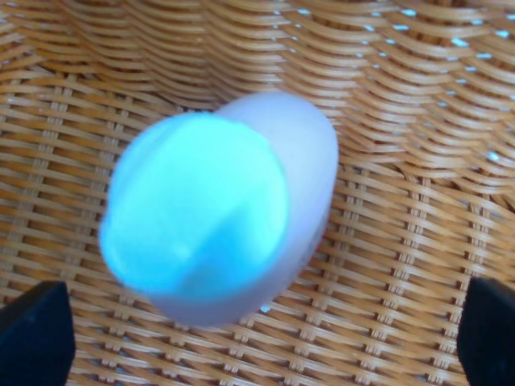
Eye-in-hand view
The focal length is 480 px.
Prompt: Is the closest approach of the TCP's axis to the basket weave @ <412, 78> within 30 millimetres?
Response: no

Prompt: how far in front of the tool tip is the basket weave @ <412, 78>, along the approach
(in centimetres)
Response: 4.3 centimetres

